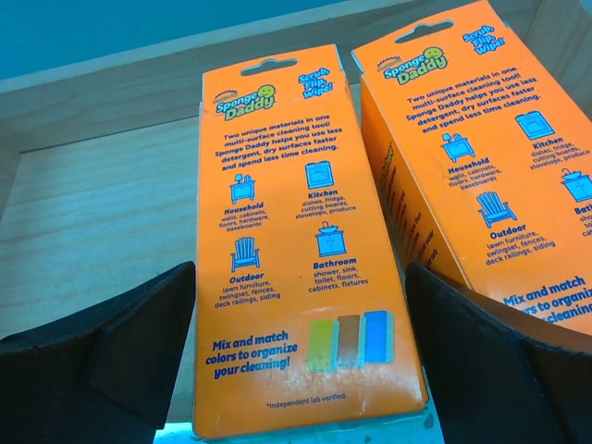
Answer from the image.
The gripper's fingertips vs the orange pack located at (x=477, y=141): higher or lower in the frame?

lower

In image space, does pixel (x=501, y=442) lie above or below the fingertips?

below

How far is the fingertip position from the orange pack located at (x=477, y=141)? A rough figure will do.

roughly 8 cm

